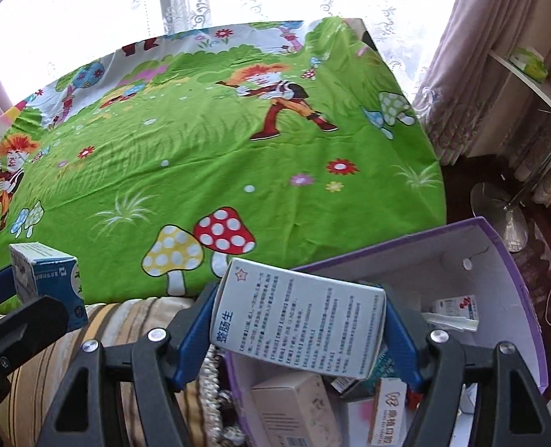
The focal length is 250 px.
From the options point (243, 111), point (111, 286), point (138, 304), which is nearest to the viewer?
point (138, 304)

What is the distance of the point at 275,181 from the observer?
26.9cm

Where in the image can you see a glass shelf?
(543, 85)

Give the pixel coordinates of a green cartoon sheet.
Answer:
(213, 159)

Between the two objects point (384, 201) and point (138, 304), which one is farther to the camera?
point (384, 201)

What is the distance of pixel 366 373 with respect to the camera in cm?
8.2

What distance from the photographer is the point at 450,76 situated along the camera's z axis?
598 millimetres

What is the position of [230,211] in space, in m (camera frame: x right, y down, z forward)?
(-0.045, -0.012, 0.251)

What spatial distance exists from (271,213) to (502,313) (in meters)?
0.307

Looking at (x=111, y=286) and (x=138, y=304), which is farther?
(x=111, y=286)

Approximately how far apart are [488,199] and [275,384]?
1.349 metres

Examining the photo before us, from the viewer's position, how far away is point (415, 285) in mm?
298

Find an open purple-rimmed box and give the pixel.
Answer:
[514,287]

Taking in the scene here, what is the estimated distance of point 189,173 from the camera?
282 mm

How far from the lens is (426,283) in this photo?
298 millimetres

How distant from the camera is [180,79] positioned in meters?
0.430

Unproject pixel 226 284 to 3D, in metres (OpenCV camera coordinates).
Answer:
(-0.020, 0.025, 0.100)

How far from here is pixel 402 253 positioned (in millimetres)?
239

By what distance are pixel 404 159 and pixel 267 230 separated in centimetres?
19.0

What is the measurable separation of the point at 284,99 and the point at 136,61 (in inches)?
17.60
